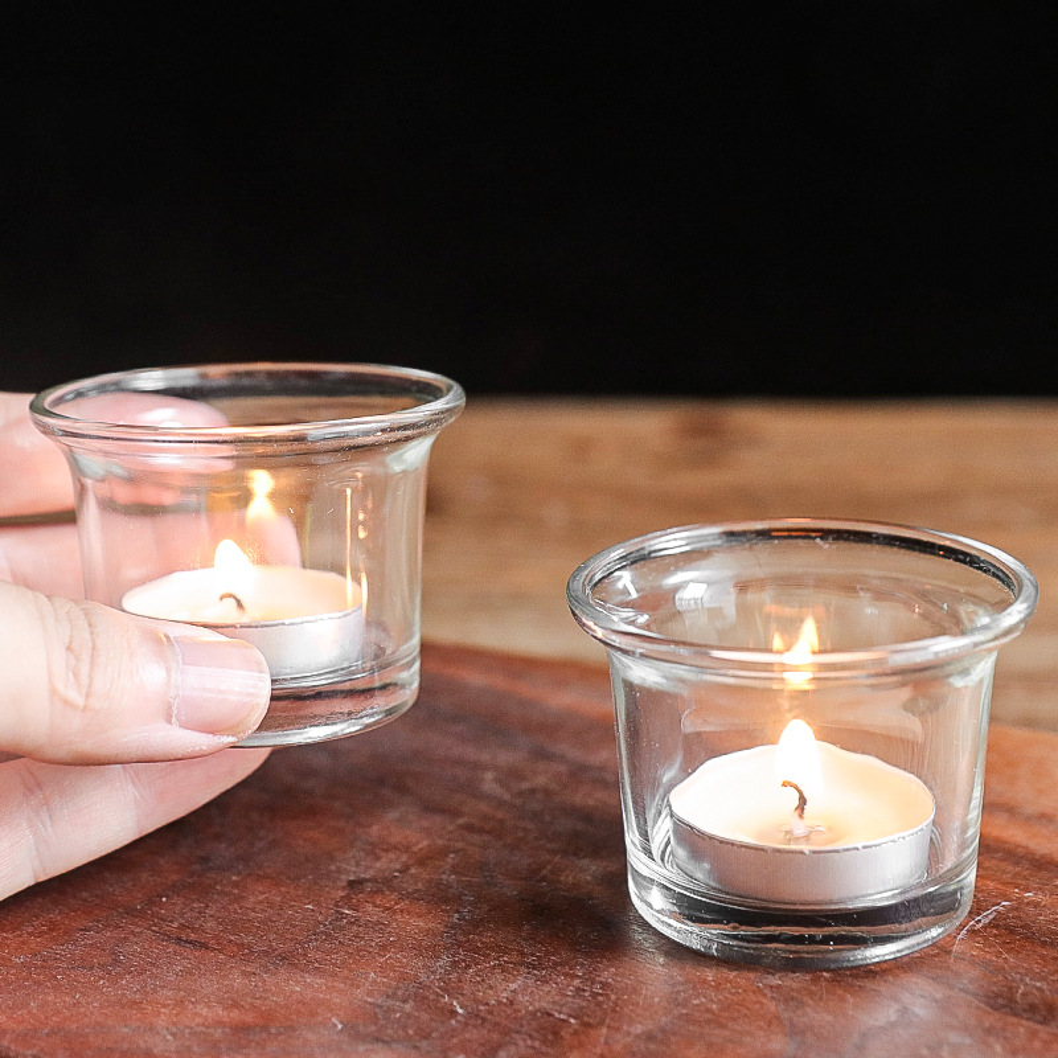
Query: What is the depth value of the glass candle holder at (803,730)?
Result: From the lens, the glass candle holder at (803,730) is about 28.4 cm away.
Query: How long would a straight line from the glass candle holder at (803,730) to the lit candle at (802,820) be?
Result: The glass candle holder at (803,730) and the lit candle at (802,820) sit about 1.3 cm from each other.
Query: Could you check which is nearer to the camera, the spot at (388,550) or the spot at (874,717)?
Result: Between the spot at (388,550) and the spot at (874,717), the one closer to the camera is the spot at (874,717).
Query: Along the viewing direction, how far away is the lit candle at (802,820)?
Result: Along the camera's viewing axis, the lit candle at (802,820) is 28.3 cm out.
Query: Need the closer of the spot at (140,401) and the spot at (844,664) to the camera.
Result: Of the spot at (140,401) and the spot at (844,664), nearest the camera position is the spot at (844,664).
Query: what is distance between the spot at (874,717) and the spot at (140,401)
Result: Measured in 3D, the distance from the spot at (874,717) to the spot at (140,401) is 14.9 cm.
